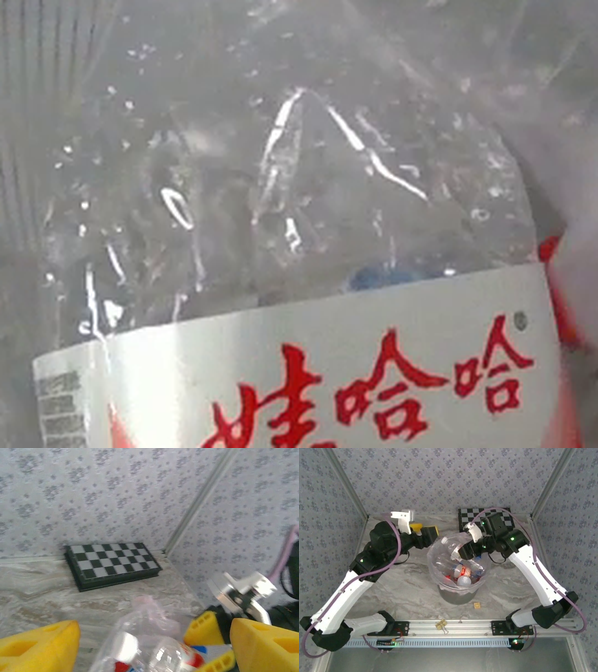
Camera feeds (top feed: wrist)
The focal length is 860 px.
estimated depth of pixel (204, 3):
10.8cm
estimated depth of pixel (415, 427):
8.2cm
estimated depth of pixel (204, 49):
10.6cm
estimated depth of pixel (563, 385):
9.2cm
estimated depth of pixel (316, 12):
10.7cm
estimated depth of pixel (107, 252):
9.9cm
